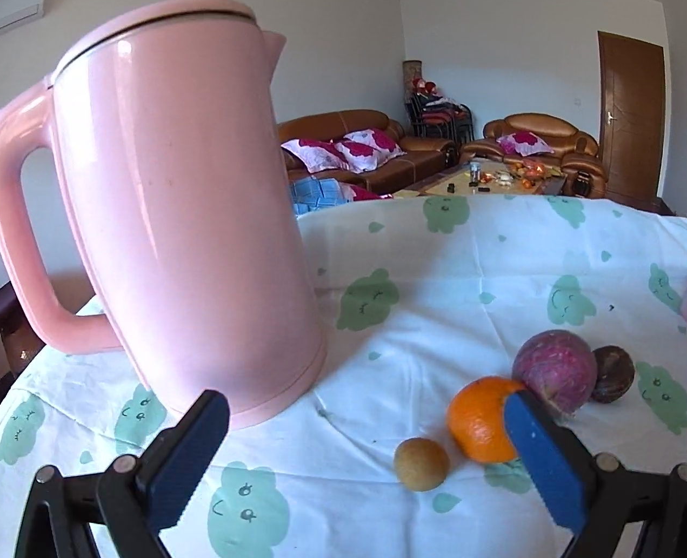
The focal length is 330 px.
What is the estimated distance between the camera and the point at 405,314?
0.817 ft

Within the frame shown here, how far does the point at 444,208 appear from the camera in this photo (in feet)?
0.973

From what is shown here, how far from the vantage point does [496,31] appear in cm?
294.5

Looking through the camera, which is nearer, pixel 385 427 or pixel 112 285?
pixel 112 285

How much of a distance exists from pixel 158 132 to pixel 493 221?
276mm

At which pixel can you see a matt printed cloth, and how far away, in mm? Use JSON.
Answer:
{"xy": [482, 264], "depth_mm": 271}

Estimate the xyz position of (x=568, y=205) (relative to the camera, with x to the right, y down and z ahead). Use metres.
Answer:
(0.229, -0.080, 0.277)

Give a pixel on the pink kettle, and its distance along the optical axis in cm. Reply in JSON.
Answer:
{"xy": [179, 220], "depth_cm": 13.0}

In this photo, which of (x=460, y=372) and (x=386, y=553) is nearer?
(x=386, y=553)

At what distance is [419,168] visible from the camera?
2.667 meters

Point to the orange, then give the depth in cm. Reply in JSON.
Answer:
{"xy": [477, 421], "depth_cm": 13.3}

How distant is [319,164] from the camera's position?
218.5 cm

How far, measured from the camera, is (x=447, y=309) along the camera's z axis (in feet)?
0.827

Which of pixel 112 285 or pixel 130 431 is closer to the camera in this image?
pixel 112 285

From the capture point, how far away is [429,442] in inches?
5.39

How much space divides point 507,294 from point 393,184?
227.6cm

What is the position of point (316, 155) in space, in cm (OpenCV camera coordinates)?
(-19.7, -87.1, 221.2)

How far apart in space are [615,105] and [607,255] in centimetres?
426.6

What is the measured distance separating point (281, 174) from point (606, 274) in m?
0.306

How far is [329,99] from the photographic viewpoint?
118.55 inches
